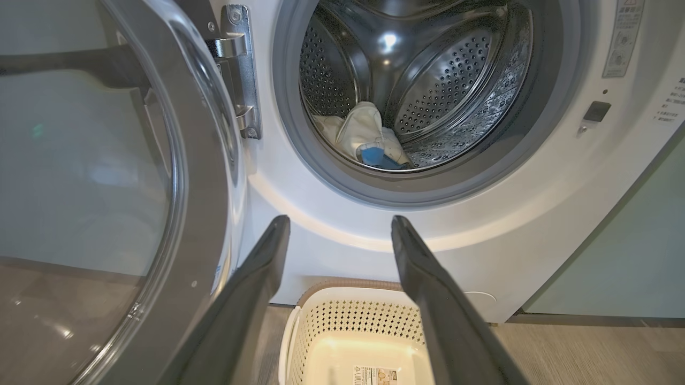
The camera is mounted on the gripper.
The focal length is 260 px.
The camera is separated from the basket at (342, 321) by 50.3 centimetres.
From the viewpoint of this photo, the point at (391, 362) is 48.3 centimetres away.
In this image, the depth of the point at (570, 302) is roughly 47.2 centimetres.
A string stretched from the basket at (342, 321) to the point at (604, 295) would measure 49.0 centimetres.
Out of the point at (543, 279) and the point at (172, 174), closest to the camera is the point at (172, 174).
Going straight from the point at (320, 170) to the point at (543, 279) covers 42.1 centimetres.
